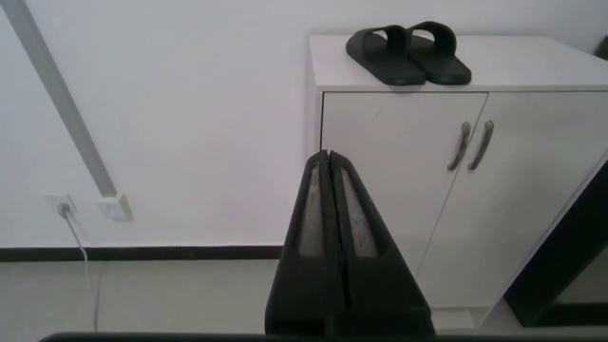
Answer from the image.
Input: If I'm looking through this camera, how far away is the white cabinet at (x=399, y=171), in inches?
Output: 18.8 in
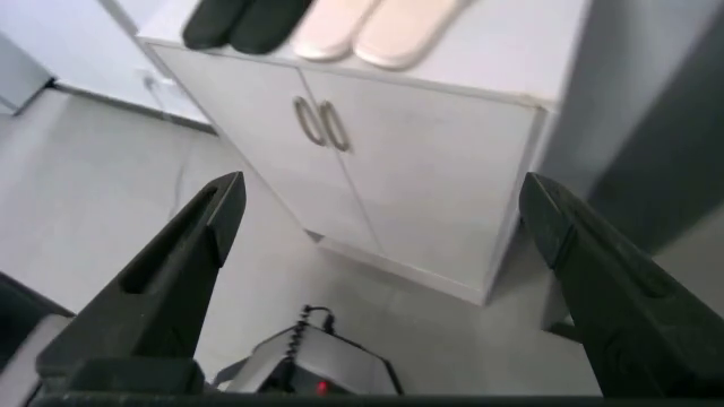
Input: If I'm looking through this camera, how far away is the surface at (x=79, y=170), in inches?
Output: 53.3 in
